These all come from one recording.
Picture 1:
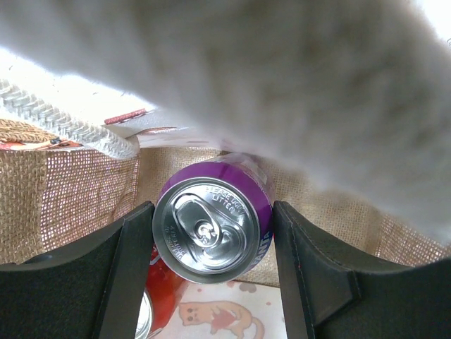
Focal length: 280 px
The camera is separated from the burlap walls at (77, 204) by 162 mm.
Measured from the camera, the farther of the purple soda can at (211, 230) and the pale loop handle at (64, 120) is the purple soda can.
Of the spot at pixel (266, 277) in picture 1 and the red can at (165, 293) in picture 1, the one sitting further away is the spot at pixel (266, 277) in picture 1.
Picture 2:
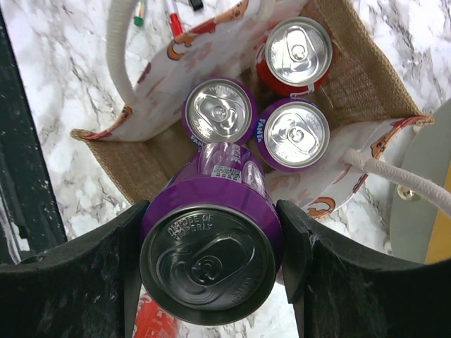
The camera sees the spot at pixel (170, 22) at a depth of 325 mm.
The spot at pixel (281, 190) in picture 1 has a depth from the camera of 239 mm.
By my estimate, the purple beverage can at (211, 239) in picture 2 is 107 mm from the camera.
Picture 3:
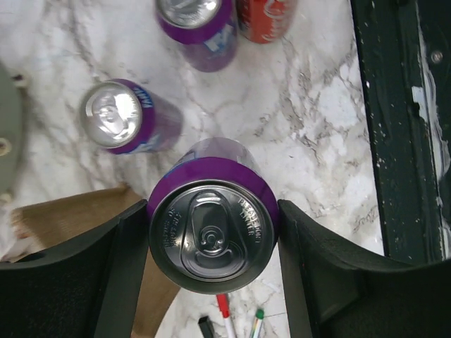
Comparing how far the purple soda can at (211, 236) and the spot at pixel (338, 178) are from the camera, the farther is the spot at pixel (338, 178).
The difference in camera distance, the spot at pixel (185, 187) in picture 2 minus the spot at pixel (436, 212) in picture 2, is -145 mm.
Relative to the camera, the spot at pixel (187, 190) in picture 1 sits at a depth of 125 mm.
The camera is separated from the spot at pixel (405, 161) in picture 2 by 316 mm.
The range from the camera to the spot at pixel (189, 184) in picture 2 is 113 mm.
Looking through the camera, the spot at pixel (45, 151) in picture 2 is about 344 mm away.
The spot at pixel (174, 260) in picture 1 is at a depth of 131 mm.
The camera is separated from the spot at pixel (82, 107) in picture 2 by 338 mm.
